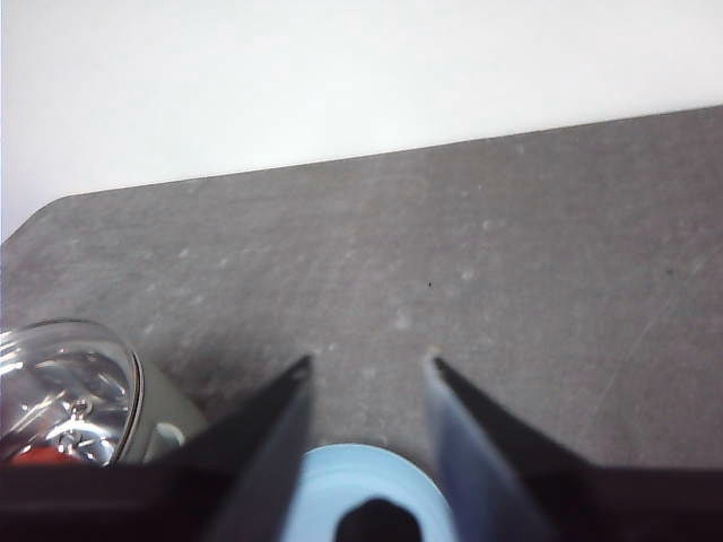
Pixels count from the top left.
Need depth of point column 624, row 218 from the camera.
21.0 inches
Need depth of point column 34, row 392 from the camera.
17.0 inches
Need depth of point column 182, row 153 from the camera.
33.7 inches
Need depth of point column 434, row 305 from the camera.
20.4 inches
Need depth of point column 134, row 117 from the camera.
32.5 inches
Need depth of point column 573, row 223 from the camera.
21.6 inches
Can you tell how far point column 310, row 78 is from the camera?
28.3 inches
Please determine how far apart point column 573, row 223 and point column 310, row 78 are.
16.2 inches
